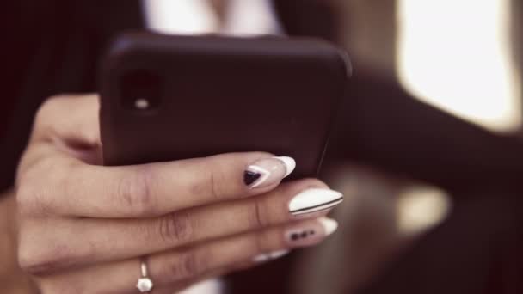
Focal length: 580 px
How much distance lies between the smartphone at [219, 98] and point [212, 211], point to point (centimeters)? 4.1 centimeters
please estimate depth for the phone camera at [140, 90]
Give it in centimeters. 16.8 centimeters
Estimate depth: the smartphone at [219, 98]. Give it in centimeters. 17.4 centimeters
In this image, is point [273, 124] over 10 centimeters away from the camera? yes
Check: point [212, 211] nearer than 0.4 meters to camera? yes
